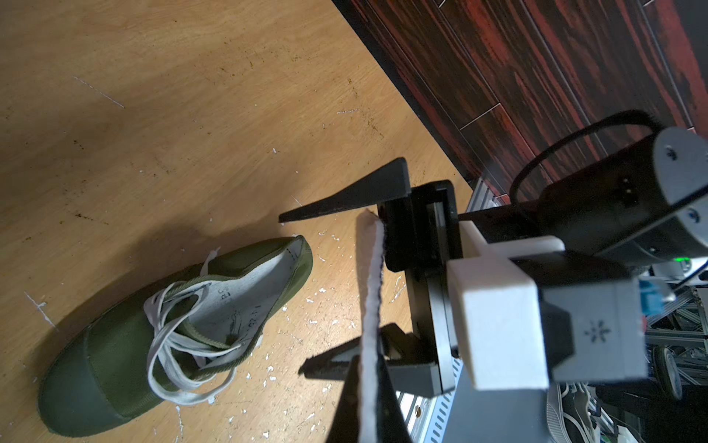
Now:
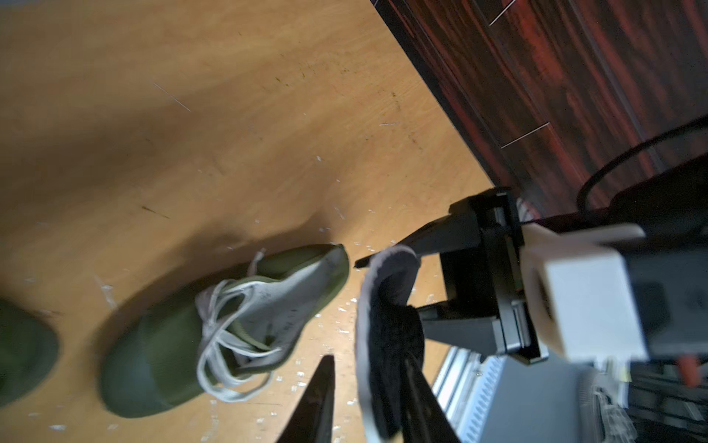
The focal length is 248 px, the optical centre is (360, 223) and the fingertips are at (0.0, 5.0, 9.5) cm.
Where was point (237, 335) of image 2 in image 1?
[191, 337]
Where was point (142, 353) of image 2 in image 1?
[87, 369]
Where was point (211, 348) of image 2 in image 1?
[164, 353]
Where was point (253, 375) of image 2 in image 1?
[214, 374]
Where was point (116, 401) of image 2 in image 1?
[63, 422]
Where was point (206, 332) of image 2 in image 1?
[155, 338]
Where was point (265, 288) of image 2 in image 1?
[223, 287]
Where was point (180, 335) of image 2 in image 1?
[130, 345]
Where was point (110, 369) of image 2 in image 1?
[52, 390]
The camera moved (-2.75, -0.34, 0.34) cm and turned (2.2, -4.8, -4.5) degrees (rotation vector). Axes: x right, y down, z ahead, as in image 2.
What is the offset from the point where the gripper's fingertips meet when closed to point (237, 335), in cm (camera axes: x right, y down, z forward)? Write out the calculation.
Match in image 1: (191, 337)
Lens distortion: small
Corrected for the turn = (191, 337) rotated by (-2.2, 4.8, 4.5) degrees = (209, 330)
Disparity in x = 209 - 237 = -28 px
Pixels from centre = 209 - 360 = -151 px
Depth = (focal length · move right - pixels from centre · move ahead) / disparity = (248 · (-2.75) - (-151) · 0.34) / (-28) = (-682 - (-51.34)) / (-28) = -630.66 / (-28) = 22.5 cm
Right of the camera ≈ -11.2 cm
Down from the camera ≈ 9.5 cm
Offset = (right, down, depth) - fingertips = (-11.2, 9.5, 22.5) - (0.0, 5.0, 9.5) = (-11.2, 4.5, 13.0) cm
Would the fingertips close on that exact spot? no
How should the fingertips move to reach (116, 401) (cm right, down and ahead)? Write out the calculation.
Match in image 1: (63, 422)
Lens distortion: small
Corrected for the turn = (63, 422) rotated by (-2.2, 4.8, 4.5) degrees = (88, 397)
Disparity in x = 88 - 116 = -28 px
Pixels from centre = 88 - 360 = -272 px
Depth = (focal length · move right - pixels from centre · move ahead) / disparity = (248 · (-2.75) - (-272) · 0.34) / (-28) = (-682 - (-92.48)) / (-28) = -589.52 / (-28) = 21.1 cm
Right of the camera ≈ -20.9 cm
Down from the camera ≈ 14.2 cm
Offset = (right, down, depth) - fingertips = (-20.9, 14.2, 21.1) - (0.0, 5.0, 9.5) = (-20.9, 9.2, 11.6) cm
Would the fingertips close on that exact spot? no
